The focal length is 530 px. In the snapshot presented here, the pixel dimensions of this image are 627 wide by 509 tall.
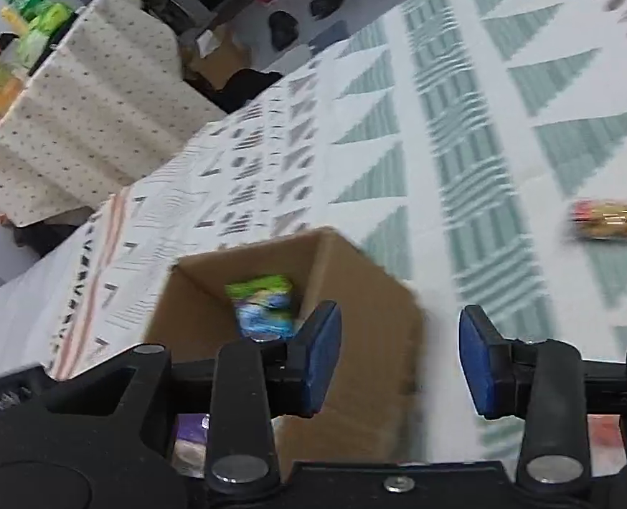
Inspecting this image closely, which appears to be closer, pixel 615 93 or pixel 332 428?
pixel 332 428

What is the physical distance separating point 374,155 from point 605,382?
15.63 inches

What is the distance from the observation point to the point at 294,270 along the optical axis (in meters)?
0.32

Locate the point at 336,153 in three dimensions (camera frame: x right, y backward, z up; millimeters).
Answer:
(21, -507, 96)

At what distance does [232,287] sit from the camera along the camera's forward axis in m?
0.35

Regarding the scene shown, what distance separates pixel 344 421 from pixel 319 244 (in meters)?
0.09

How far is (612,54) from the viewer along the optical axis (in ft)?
1.05

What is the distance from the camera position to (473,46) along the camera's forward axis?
0.44 metres

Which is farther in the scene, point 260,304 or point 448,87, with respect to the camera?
point 448,87

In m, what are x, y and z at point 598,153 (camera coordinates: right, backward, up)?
(0.176, -0.293, 0.060)

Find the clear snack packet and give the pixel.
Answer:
(619, 220)

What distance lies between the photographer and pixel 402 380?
0.28 m

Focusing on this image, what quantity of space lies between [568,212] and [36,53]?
0.98 metres

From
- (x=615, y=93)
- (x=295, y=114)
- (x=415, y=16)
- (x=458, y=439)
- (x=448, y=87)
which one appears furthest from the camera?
(x=295, y=114)

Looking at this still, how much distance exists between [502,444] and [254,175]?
1.450 ft

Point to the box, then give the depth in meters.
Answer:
(356, 310), 0.265 meters

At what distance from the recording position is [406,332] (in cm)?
28.8

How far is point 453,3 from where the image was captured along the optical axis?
0.51 metres

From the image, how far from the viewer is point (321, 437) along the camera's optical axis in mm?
232
